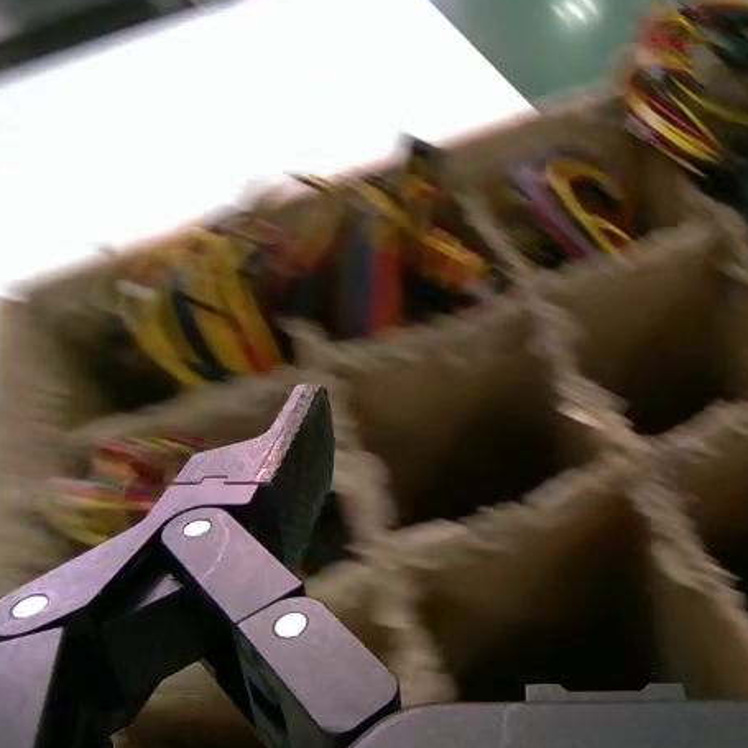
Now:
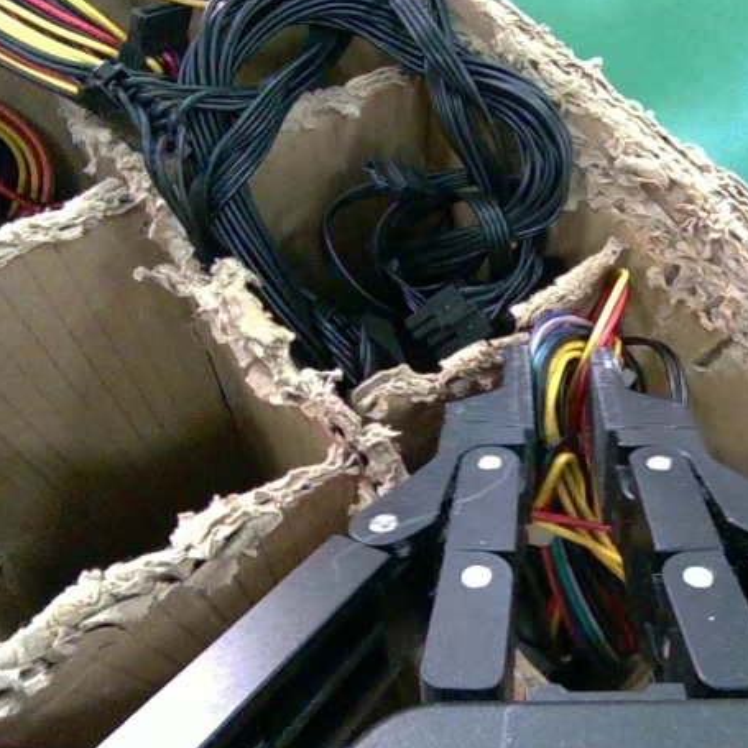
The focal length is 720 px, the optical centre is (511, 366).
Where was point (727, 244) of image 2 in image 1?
out of view
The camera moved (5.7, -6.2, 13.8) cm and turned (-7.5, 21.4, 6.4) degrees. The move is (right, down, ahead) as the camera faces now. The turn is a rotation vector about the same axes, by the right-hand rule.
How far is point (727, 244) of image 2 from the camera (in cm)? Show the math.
Same point in image 1: out of view, so can't triangulate
Estimated depth ≈ 17.8 cm
